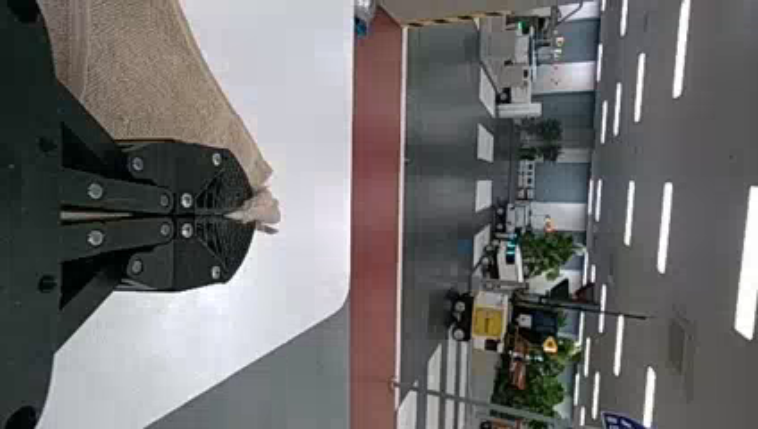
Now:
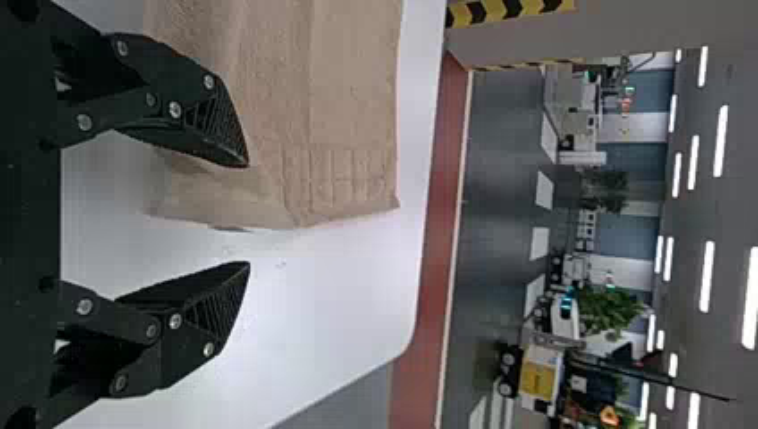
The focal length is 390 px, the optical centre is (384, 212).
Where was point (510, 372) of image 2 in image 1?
[462, 318]
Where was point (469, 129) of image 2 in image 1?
[407, 87]
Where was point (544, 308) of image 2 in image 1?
[491, 256]
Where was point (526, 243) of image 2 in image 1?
[470, 197]
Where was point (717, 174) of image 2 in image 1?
[637, 120]
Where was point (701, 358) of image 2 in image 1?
[625, 286]
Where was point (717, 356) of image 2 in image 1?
[638, 282]
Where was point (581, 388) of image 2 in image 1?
[527, 325]
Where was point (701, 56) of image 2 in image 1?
[622, 5]
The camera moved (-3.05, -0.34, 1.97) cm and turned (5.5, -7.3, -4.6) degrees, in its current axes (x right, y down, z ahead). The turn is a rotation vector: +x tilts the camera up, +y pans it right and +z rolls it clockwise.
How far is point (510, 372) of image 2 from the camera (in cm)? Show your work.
Same point in image 1: (462, 318)
Lens distortion: small
Corrected for the turn = (462, 318) rotated by (-5.5, 7.3, 4.6) degrees = (508, 372)
Shift in x = 508 - 510 = -2 px, too small to triangulate
Estimated depth ≈ 495.2 cm
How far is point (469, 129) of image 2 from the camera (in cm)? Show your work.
Same point in image 1: (407, 87)
Lens distortion: small
Corrected for the turn = (407, 87) rotated by (-5.5, 7.3, 4.6) degrees = (465, 130)
Shift in x = 465 - 469 = -4 px, too small to triangulate
Estimated depth ≈ 334.7 cm
